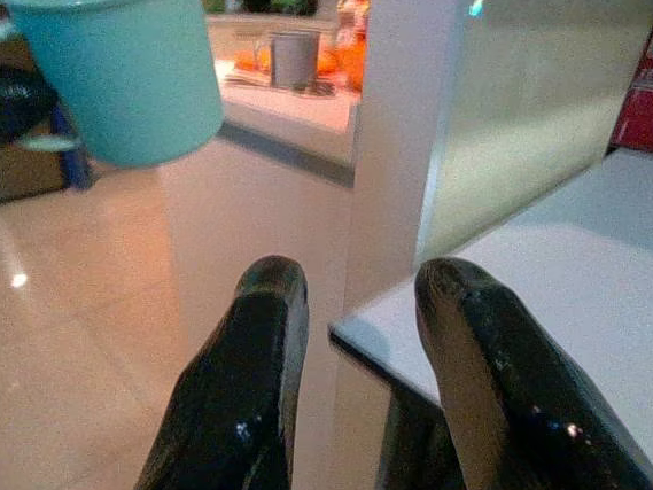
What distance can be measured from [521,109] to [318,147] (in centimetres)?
21.4

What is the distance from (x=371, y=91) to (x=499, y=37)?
0.115 metres

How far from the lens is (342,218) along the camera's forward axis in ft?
1.718

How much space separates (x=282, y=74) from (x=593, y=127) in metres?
0.458

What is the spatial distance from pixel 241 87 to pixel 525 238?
455 millimetres

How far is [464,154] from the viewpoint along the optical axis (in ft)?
1.387

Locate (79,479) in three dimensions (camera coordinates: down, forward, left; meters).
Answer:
(0.438, 0.873, 0.462)

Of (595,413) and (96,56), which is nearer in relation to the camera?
(595,413)

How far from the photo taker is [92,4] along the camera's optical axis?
0.568 ft

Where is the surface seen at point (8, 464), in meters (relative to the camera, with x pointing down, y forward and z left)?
(0.416, 0.888, 0.604)

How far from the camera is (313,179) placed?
1.784ft

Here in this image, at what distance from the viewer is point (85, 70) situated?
190 millimetres

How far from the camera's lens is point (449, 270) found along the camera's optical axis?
91mm

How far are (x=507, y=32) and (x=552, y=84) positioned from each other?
14.4cm

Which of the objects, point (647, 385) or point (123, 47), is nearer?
point (123, 47)

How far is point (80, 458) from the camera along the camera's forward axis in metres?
0.902

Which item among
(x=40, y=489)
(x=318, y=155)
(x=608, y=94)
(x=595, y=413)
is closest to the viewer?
(x=595, y=413)

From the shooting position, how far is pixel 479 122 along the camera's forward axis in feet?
1.367

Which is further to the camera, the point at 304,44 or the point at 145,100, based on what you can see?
the point at 304,44

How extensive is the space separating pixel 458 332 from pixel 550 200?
0.503 meters

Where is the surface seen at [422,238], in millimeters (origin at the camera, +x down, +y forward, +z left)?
(-6, 432, -89)

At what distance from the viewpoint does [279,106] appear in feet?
1.938

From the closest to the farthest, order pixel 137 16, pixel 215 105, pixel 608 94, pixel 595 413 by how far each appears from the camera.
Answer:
1. pixel 595 413
2. pixel 137 16
3. pixel 215 105
4. pixel 608 94
